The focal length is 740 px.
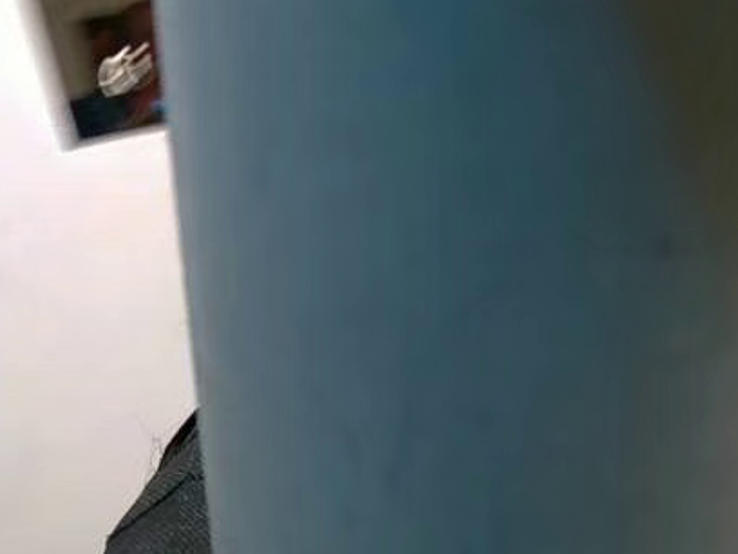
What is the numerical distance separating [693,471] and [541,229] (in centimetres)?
2.1

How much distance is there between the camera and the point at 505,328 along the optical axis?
0.05 meters

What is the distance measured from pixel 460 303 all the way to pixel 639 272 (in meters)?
0.01

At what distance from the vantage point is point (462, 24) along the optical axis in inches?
1.87

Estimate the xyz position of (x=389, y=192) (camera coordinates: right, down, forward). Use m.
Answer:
(0.001, -0.006, 0.050)

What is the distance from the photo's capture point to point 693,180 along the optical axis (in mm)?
49

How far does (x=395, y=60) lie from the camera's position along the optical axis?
4.8cm

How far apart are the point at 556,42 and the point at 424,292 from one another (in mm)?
18

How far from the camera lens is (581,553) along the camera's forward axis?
54 millimetres

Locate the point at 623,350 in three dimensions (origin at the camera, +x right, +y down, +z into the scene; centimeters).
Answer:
(1.8, 0.5, 5.1)

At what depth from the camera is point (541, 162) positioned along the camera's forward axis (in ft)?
0.16

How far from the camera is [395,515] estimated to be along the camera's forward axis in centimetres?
5.5

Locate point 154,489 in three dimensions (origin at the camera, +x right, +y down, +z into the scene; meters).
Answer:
(-0.023, 0.023, 0.077)

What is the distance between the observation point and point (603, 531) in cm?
5.4

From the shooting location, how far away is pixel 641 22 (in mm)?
48

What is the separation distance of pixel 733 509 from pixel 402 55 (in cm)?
4.1
